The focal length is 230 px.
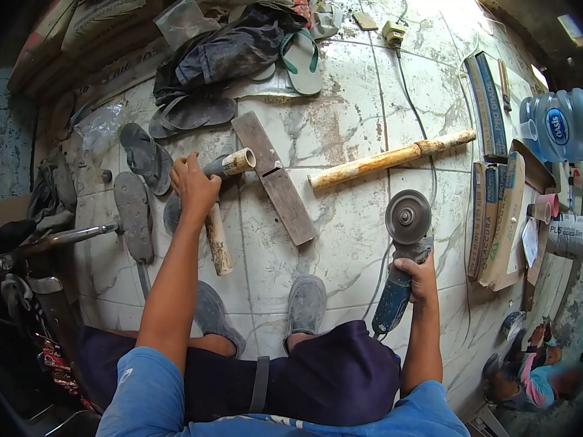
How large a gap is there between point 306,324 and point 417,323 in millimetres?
287

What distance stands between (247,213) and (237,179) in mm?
91

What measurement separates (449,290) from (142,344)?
2.911 feet

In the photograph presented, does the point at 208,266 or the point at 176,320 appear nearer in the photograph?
the point at 176,320

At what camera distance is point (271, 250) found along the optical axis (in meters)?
0.582

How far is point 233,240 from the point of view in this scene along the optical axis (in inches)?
22.63

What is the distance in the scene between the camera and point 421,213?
32.7cm

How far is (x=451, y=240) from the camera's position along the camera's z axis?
599 mm

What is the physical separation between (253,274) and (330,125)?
0.447 meters

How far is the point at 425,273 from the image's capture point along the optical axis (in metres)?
0.345

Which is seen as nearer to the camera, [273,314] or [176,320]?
[176,320]

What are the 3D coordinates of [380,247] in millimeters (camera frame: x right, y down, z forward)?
(250, 80, 593)

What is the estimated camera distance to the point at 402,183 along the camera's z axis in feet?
1.872

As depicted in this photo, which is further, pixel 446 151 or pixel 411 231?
pixel 446 151

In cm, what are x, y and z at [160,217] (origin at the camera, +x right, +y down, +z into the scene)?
(-37.1, -0.3, 55.8)

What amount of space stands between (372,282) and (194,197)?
1.693 feet

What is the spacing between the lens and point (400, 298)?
1.206 feet

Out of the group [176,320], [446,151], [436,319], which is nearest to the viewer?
[176,320]

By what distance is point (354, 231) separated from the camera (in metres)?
0.582

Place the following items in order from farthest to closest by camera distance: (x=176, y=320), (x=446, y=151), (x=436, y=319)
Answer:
(x=446, y=151) > (x=436, y=319) > (x=176, y=320)

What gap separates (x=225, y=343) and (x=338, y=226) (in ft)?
1.447

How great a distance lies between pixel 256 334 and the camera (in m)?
0.621

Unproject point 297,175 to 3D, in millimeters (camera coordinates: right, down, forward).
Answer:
(14, -109, 560)
